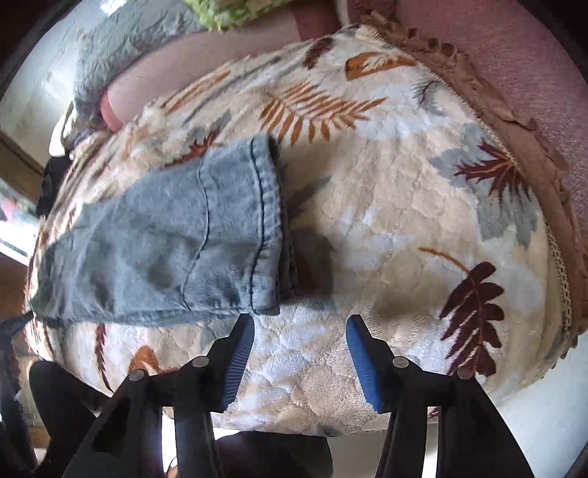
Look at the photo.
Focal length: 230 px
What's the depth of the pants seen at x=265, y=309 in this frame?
Somewhere near 13.4 cm.

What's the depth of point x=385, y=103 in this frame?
Somewhere near 20.6 cm.

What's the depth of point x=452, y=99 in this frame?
Somewhere near 18.6 cm.

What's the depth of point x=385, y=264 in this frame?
Somewhere near 14.4 cm.

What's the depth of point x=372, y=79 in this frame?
Somewhere near 22.9 cm.

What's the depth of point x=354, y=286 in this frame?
Somewhere near 14.5 cm.

